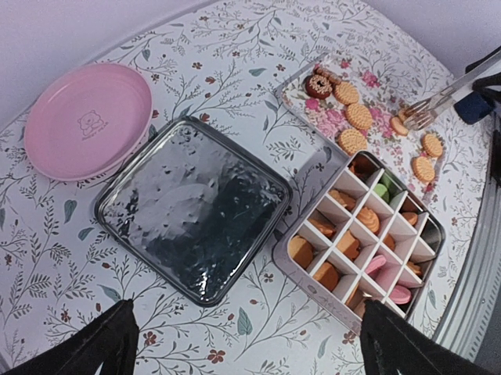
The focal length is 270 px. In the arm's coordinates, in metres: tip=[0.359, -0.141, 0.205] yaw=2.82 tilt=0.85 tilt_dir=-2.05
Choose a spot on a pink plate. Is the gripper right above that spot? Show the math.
Pink plate: pixel (88, 121)
Where the gripper would land: (218, 299)
Gap right in the image ≈ -0.197 m
Gap up in the image ≈ 0.221 m
Image right, in the arm's axes = (cos(yaw), sin(yaw)) = (cos(2.82), sin(2.82)) = (-0.949, 0.316)
Image up, in the arm's axes = (-sin(yaw), cos(yaw)) = (-0.316, -0.949)
Move = gap right · image right + gap up · image up = -0.197 · (-0.949, 0.316) + 0.221 · (-0.316, -0.949) = (0.117, -0.272) m
Target = tip + move = (0.359, -0.141) + (0.117, -0.272) = (0.476, -0.413) m
Length of the move = √(0.117² + (-0.272)²) = 0.296 m
Lined up (within 0.02 m)? 0.296 ≥ 0.02, so no
